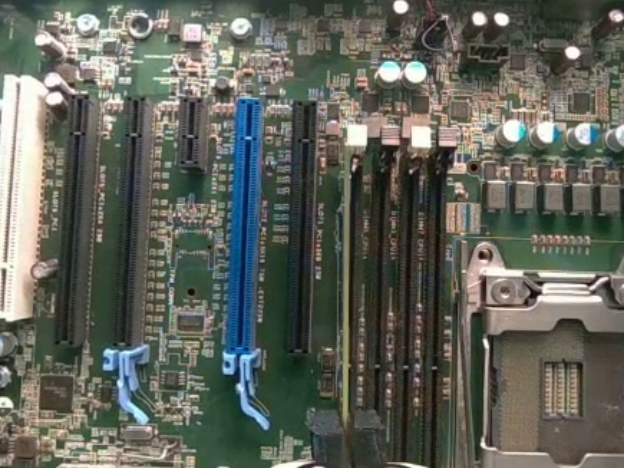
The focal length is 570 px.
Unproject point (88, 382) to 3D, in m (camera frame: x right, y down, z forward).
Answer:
(-0.082, 0.054, 0.208)

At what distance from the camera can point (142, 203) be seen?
0.208m

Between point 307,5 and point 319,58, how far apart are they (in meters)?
0.021

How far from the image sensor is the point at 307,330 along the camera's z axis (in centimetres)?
20.3

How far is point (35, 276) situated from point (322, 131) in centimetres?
11.5

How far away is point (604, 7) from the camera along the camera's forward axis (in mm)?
207

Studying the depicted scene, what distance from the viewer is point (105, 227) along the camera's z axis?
0.689 ft

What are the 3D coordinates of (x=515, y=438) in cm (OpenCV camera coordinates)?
(7.3, 7.3, 20.3)

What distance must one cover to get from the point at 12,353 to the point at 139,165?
8.3 centimetres

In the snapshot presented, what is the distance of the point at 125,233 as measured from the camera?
8.07 inches

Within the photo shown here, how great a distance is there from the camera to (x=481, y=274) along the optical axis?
8.13 inches

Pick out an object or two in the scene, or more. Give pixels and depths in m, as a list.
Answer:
- ram (349, 290): 0.206 m
- empty processor socket (564, 376): 0.204 m

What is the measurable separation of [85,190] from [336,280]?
3.81 inches

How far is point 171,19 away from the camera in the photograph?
0.213 metres

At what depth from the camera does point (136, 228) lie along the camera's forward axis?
0.206 metres
